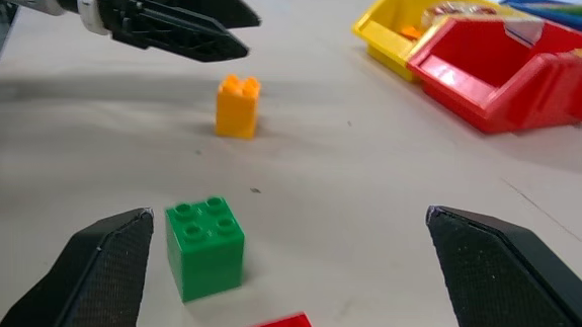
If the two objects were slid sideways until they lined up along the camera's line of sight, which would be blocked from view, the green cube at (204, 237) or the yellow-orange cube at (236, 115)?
The yellow-orange cube
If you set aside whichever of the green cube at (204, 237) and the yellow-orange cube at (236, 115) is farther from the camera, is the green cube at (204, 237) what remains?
Yes
